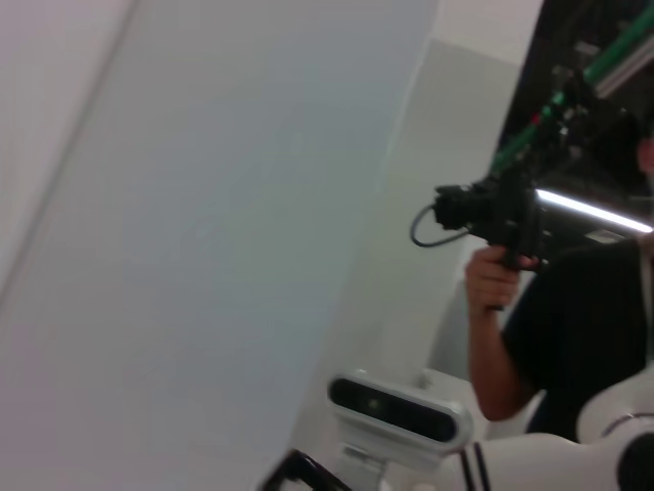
<question>Estimate how far from the lens point x=594, y=326 is. Use millimeters.</question>
<answer>879</answer>
<question>Can you tell me whether point x=588, y=50 or point x=26, y=211 is closer to the camera?</question>
<answer>point x=26, y=211</answer>
<question>Estimate the true distance between point x=560, y=123 and point x=423, y=372. Use millimeters.</question>
<answer>688</answer>
<question>Which has the larger distance to the camera, point x=560, y=123 or point x=491, y=132?</question>
<answer>point x=491, y=132</answer>
